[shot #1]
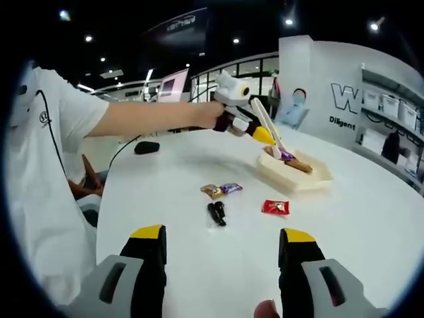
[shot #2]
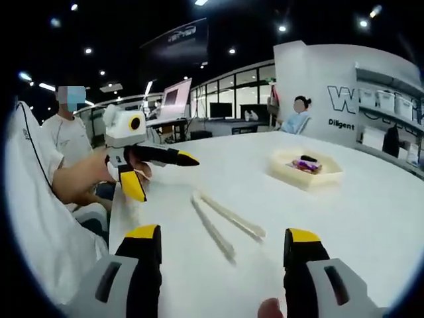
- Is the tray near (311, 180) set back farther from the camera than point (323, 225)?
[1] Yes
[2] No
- [1]
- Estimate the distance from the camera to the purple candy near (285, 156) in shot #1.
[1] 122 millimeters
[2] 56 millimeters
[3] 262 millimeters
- [3]
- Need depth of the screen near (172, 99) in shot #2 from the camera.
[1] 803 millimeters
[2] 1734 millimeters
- [1]
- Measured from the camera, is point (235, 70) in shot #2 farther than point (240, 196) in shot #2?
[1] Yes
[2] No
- [1]
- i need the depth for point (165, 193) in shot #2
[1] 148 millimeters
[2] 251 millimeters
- [2]
